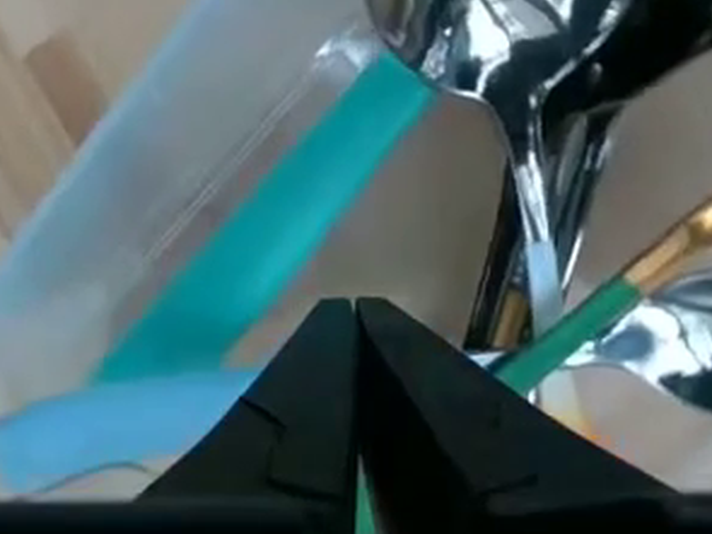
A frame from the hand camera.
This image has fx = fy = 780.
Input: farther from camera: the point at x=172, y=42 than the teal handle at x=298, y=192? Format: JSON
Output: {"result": true}
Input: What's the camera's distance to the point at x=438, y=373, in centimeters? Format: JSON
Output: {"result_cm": 8.5}
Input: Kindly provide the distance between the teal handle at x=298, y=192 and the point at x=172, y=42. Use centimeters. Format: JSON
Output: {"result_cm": 5.5}
